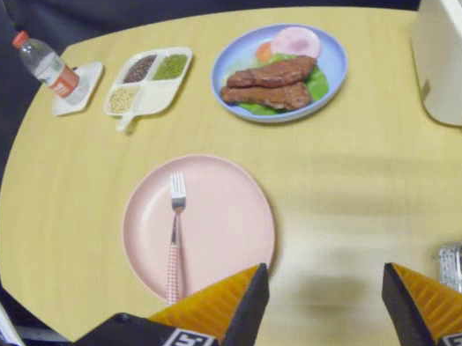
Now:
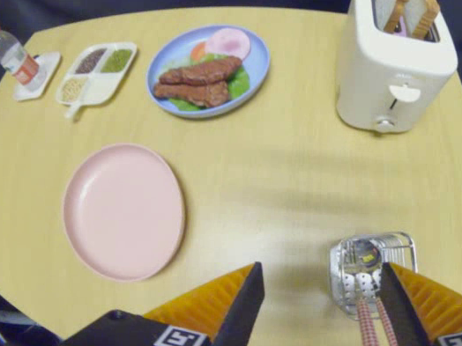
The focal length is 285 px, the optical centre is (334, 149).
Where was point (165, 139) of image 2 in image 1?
[240, 147]
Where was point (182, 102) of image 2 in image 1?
[257, 106]
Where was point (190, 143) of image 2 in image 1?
[271, 149]
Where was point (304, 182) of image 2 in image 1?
[403, 184]
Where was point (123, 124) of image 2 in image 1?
[188, 134]
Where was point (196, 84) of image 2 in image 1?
[271, 85]
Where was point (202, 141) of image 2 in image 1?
[284, 146]
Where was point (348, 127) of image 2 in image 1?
[438, 124]
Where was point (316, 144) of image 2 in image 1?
[410, 144]
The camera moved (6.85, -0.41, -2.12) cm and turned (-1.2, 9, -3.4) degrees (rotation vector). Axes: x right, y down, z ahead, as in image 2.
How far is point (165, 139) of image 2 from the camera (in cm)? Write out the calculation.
Same point in image 1: (240, 147)
Lens distortion: too large to triangulate
Depth: about 37.2 cm
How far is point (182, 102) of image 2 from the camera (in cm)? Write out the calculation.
Same point in image 1: (257, 106)
Lens distortion: too large to triangulate
Depth: about 37.9 cm
